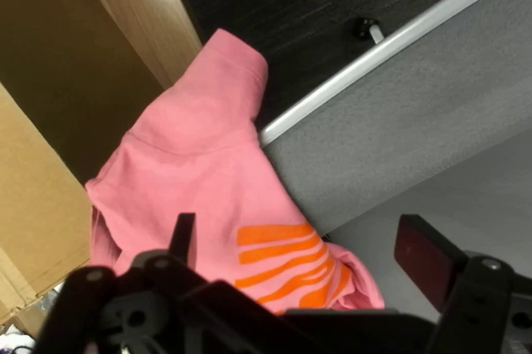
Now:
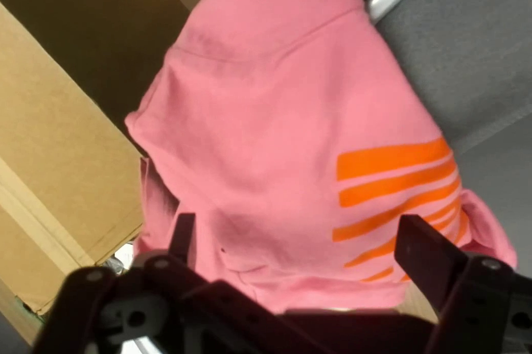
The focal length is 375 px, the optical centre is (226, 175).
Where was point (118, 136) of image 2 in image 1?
[74, 183]
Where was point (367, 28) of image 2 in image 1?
[257, 151]
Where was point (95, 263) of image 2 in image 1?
[37, 294]
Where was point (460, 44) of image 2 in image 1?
[313, 167]
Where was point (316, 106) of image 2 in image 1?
[224, 195]
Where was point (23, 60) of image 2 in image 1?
out of view
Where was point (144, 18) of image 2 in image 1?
[108, 76]
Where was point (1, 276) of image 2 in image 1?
out of view
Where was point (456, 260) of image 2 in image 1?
on the gripper
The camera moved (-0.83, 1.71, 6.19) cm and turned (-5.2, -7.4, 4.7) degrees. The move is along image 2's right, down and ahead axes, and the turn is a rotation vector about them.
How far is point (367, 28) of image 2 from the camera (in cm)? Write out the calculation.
Same point in image 1: (257, 151)
Lens distortion: small
Without the rotation = (257, 151) rotated by (5.2, 7.4, -4.7) degrees = (304, 111)
Disparity in y = 111 - 28 = 83 px
Pixels from centre = 111 - 175 = -64 px
Depth = (focal length * move down - pixels from centre * move ahead) / disparity = (375 * 1.71 - (-64) * 6.19) / 83 = (641.25 - (-396.16)) / 83 = 1037.41 / 83 = 12.5 cm
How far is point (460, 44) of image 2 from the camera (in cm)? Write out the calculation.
Same point in image 1: (313, 167)
Lens distortion: small
Without the rotation = (313, 167) rotated by (5.2, 7.4, -4.7) degrees = (364, 122)
Disparity in x = 364 - 460 = -96 px
Pixels from centre = 364 - 226 = 138 px
Depth = (focal length * move right - pixels from centre * move ahead) / disparity = (375 * (-0.83) - 138 * 6.19) / (-96) = (-311.25 - 854.22) / (-96) = -1165.47 / (-96) = 12.1 cm
